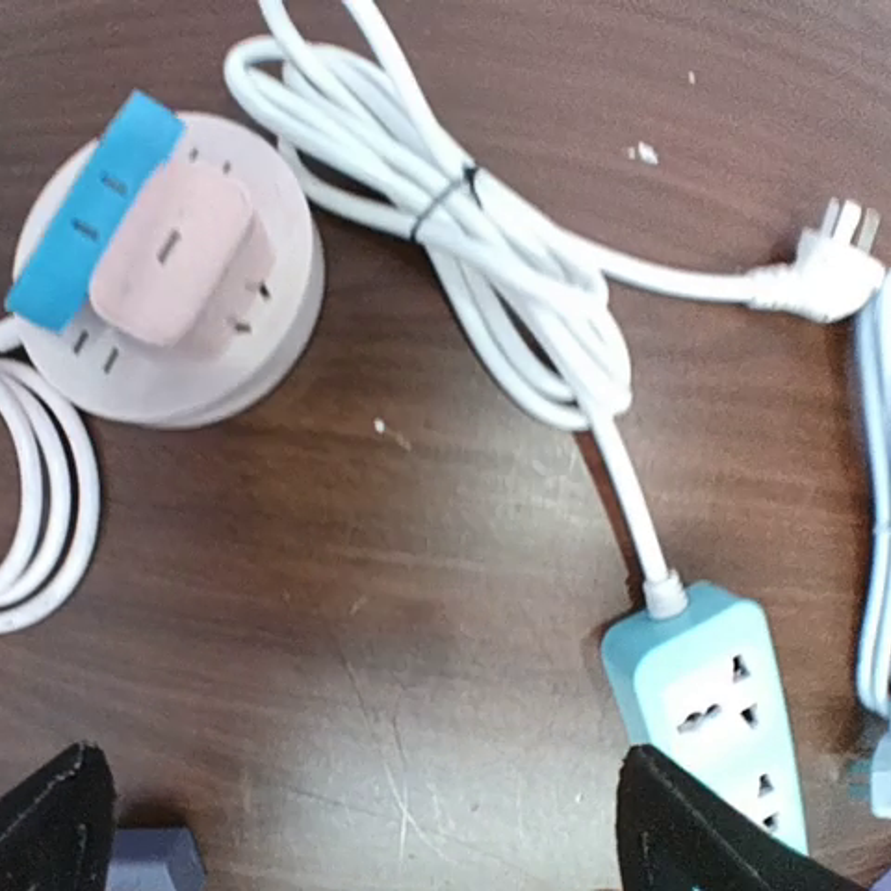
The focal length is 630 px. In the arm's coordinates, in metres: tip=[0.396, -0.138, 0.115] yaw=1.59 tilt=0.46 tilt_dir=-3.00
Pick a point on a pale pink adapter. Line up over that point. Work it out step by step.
Pale pink adapter: at (184, 260)
Where the gripper would land: (382, 634)
Offset right in the image ≈ -0.042 m
Offset up in the image ≈ 0.099 m
Image right, in the arm's axes = (cos(yaw), sin(yaw)) = (cos(1.59), sin(1.59)) = (-0.019, 1.000)
Image up, in the arm's axes = (-sin(yaw), cos(yaw)) = (-1.000, -0.019)
Move = offset right × image right + offset up × image up = -0.042 × (-0.019, 1.000) + 0.099 × (-1.000, -0.019) = (-0.098, -0.044) m
New position = tip + move = (0.396, -0.138) + (-0.098, -0.044) = (0.298, -0.182) m
Length of the move = √((-0.098)² + (-0.044)²) = 0.107 m
Lined up before the move (within 0.02 m)? 0.107 ≥ 0.02, so no
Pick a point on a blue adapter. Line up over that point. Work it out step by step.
Blue adapter: at (103, 206)
Where the gripper would land: (382, 634)
Offset right in the image ≈ -0.063 m
Offset up in the image ≈ 0.113 m
Image right, in the arm's axes = (cos(yaw), sin(yaw)) = (cos(1.59), sin(1.59)) = (-0.019, 1.000)
Image up, in the arm's axes = (-sin(yaw), cos(yaw)) = (-1.000, -0.019)
Move = offset right × image right + offset up × image up = -0.063 × (-0.019, 1.000) + 0.113 × (-1.000, -0.019) = (-0.112, -0.065) m
New position = tip + move = (0.396, -0.138) + (-0.112, -0.065) = (0.284, -0.203) m
Length of the move = √((-0.112)² + (-0.065)²) = 0.129 m
Lined up before the move (within 0.02 m)? 0.129 ≥ 0.02, so no
